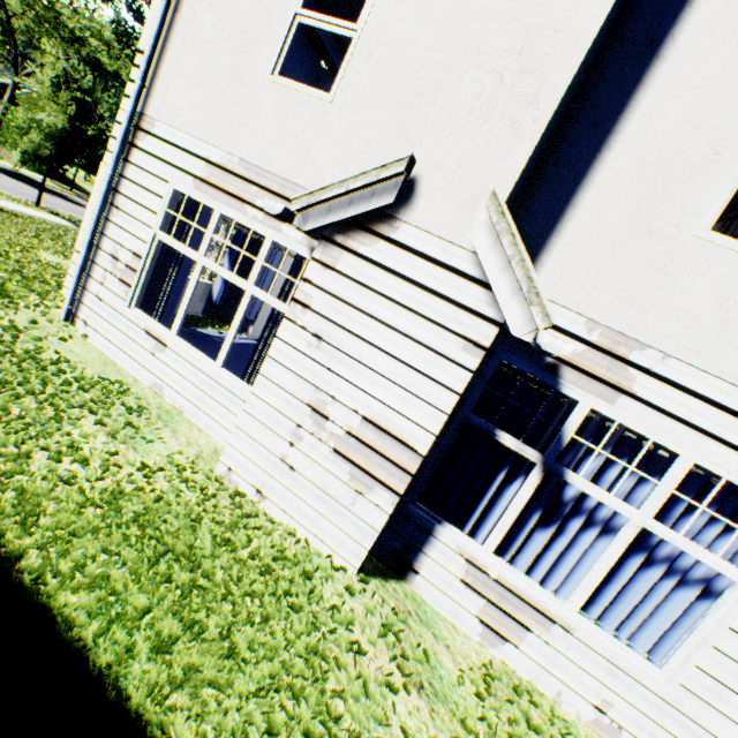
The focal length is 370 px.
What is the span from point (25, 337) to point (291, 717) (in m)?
5.68

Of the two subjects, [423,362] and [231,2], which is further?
[231,2]

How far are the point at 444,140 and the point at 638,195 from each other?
184 cm

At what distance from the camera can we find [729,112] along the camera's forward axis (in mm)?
3121

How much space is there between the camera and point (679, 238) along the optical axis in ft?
10.7

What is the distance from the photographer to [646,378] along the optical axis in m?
3.39

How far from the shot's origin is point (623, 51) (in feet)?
11.0

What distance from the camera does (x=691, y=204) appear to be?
3.23 metres

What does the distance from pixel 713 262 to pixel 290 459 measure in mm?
4368

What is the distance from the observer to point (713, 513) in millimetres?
3264

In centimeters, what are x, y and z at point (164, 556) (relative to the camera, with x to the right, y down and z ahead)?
(-167, 153, 300)

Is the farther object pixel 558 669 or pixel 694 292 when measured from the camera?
pixel 558 669

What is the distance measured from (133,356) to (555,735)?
6.67 metres

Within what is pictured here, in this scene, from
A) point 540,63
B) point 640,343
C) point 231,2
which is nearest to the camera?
point 540,63

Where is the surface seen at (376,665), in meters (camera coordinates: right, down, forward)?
(0.06, 2.40, 2.98)

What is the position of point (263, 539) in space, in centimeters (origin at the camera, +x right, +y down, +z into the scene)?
(-103, 167, 362)

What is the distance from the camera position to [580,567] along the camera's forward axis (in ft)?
12.9

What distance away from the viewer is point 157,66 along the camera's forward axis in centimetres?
525

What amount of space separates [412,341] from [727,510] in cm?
336

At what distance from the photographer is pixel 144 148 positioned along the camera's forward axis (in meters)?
5.38

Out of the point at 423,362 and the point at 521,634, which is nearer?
the point at 423,362

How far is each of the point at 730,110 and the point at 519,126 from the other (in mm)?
1782

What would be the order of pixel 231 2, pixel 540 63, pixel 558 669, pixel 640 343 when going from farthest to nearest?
pixel 231 2 → pixel 558 669 → pixel 640 343 → pixel 540 63
